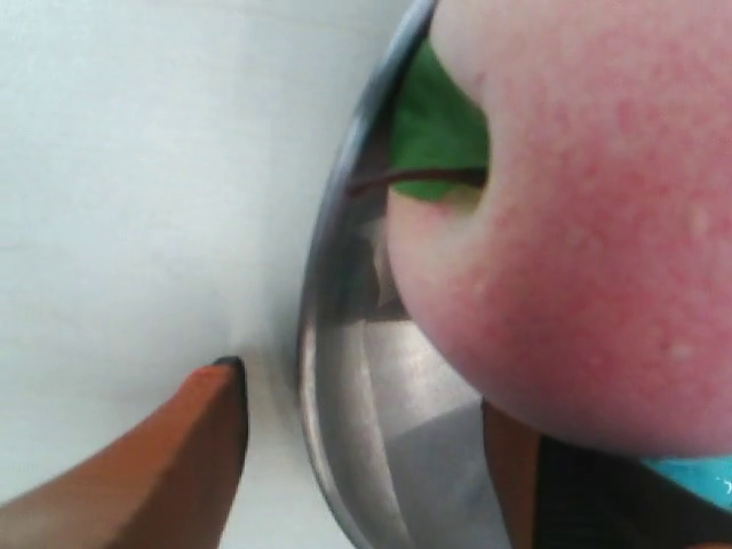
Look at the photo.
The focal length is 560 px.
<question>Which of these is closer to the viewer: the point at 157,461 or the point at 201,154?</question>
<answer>The point at 157,461</answer>
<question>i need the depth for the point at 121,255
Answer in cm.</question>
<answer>10.8 cm</answer>
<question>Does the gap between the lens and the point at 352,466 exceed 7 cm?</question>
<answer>Yes</answer>
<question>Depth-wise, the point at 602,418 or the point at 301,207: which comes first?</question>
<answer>The point at 602,418</answer>
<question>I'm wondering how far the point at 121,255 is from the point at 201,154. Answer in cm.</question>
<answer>2.5 cm</answer>
